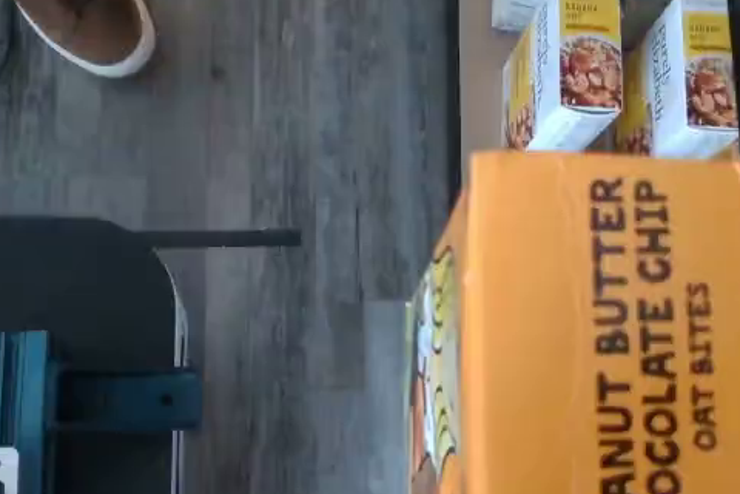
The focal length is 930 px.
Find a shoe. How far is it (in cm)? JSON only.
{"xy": [104, 31], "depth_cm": 100.1}
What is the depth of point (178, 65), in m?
1.07
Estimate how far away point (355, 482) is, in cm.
99.5
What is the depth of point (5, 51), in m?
1.05
